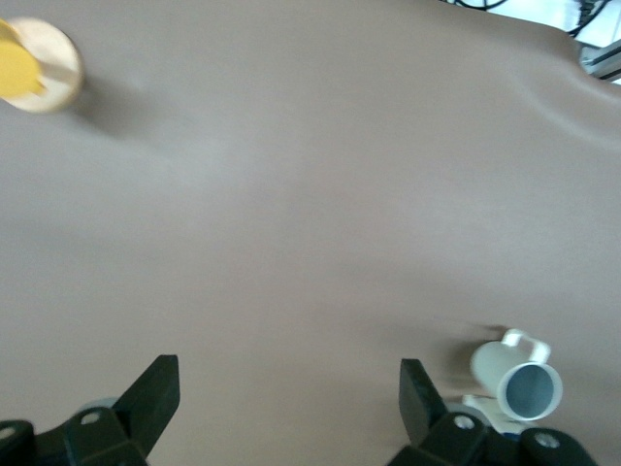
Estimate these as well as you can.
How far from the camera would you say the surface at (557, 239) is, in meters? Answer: Approximately 0.59m.
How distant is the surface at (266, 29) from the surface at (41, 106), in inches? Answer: It comes to 14in.
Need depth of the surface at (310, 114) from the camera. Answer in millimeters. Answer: 571mm from the camera.
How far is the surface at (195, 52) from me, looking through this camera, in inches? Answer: Somewhere near 22in.
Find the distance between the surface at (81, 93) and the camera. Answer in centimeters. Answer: Maybe 56cm.
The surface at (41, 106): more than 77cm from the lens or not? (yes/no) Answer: no
